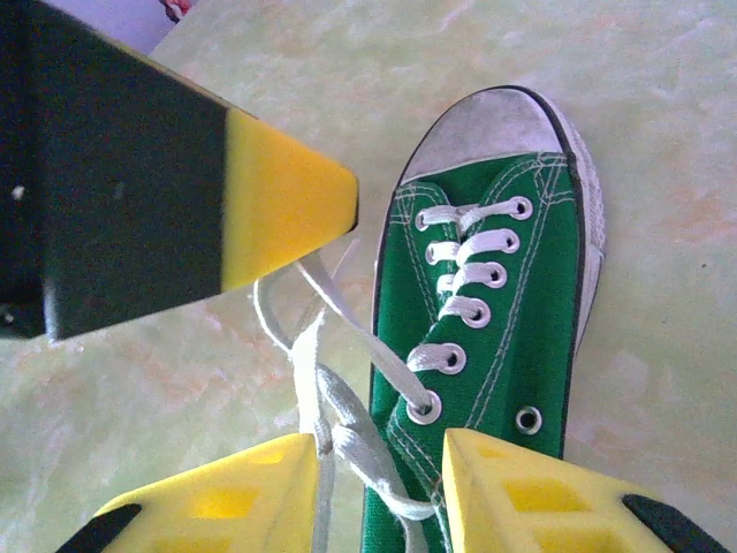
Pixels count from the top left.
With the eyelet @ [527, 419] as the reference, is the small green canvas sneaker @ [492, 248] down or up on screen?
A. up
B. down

A. up

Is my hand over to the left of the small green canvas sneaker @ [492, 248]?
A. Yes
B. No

A. Yes

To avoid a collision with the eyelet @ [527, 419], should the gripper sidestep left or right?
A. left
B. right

A. left

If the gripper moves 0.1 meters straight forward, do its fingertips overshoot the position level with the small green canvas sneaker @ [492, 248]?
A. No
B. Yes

B. Yes

